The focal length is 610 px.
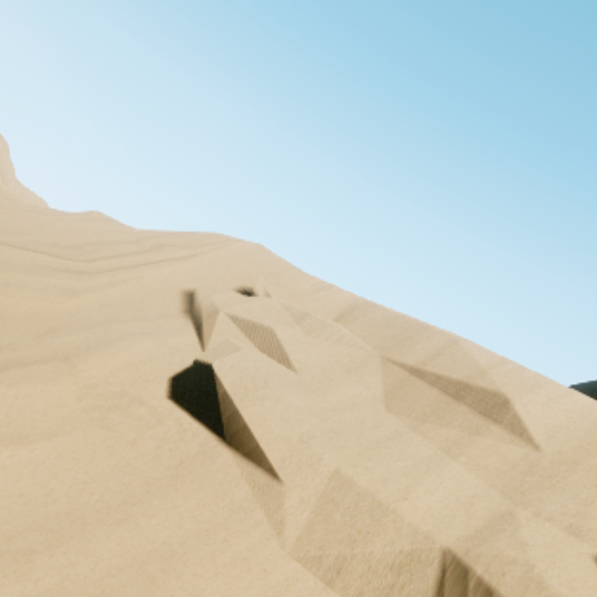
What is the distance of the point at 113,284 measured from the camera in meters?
6.47

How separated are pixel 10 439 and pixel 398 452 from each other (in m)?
2.39

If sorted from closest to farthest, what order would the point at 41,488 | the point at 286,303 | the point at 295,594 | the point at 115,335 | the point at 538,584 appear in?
the point at 538,584 → the point at 295,594 → the point at 41,488 → the point at 115,335 → the point at 286,303

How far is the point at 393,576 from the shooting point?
2.62 m

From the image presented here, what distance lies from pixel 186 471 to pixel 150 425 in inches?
20.2

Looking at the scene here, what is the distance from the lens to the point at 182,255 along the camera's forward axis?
23.8ft

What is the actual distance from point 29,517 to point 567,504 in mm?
2672

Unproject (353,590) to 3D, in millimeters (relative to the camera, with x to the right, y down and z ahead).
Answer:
(249, 1341, 2669)

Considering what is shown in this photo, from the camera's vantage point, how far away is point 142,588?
274cm

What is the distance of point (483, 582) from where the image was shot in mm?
2401

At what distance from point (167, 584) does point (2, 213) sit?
21.5 ft

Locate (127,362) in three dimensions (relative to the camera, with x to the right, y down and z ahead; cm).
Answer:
(-125, 49, 444)

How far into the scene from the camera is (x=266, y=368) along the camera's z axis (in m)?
3.78

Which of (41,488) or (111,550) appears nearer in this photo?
(111,550)

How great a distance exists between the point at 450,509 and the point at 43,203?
70.1 m

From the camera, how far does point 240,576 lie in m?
2.80

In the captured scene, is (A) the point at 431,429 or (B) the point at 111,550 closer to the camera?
(B) the point at 111,550

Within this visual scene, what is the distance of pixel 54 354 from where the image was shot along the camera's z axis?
4.61 metres

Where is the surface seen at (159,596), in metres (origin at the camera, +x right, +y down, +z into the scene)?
(-0.65, 1.40, 2.71)

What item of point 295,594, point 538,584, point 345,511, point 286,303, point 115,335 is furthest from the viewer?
point 286,303

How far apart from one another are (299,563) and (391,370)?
1.59 meters

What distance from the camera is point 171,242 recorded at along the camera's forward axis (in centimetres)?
772

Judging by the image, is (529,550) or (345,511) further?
(345,511)
